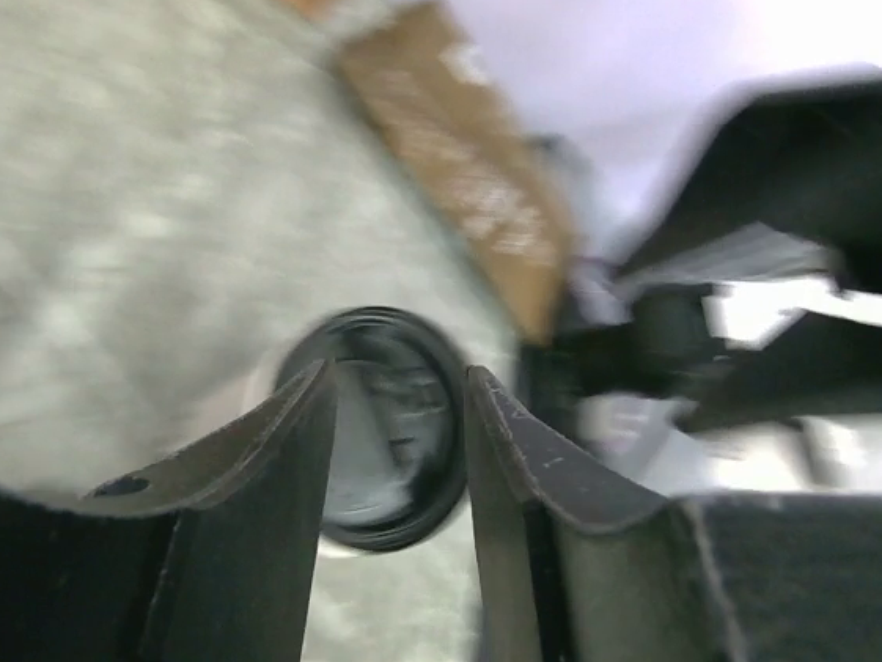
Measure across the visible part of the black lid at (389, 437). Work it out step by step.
True size ≈ 9.0 cm
Endpoints: (351, 312), (422, 540)
Apparent size = √((422 - 351)² + (540 - 312)²) = 239 px
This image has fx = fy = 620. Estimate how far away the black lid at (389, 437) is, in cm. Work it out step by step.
Depth = focal length · true size / apparent size = 620 · 9.0 / 239 = 23.3 cm
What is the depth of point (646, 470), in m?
0.632
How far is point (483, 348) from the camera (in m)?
0.495
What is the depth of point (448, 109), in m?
0.515
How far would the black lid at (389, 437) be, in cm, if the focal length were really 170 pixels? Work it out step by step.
Depth = focal length · true size / apparent size = 170 · 9.0 / 239 = 6.4 cm
